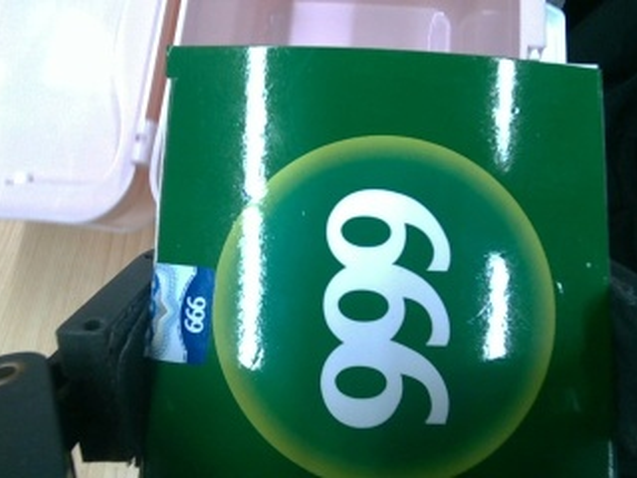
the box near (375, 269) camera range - 0.072 meters
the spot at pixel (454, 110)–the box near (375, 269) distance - 0.031 meters
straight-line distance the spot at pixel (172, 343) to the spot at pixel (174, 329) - 0.002 meters
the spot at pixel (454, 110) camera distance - 0.075 meters
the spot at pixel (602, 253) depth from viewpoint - 0.073 meters
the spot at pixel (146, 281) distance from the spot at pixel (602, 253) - 0.079 meters
